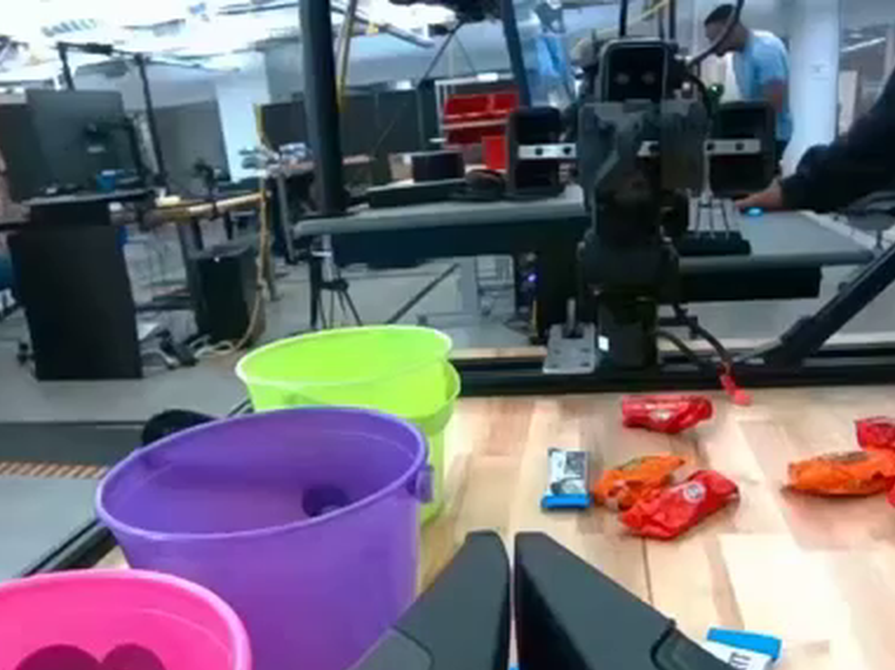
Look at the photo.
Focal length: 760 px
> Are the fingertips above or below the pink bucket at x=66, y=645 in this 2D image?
above
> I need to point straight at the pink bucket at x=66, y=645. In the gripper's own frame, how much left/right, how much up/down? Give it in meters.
0.142 meters to the left, 0.106 meters down
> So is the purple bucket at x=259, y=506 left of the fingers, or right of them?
left
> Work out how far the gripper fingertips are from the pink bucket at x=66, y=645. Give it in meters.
about 0.217 meters
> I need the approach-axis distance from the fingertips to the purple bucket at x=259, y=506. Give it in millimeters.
about 278 millimeters
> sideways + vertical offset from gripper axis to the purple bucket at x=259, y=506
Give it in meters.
0.110 meters to the left, 0.125 meters down
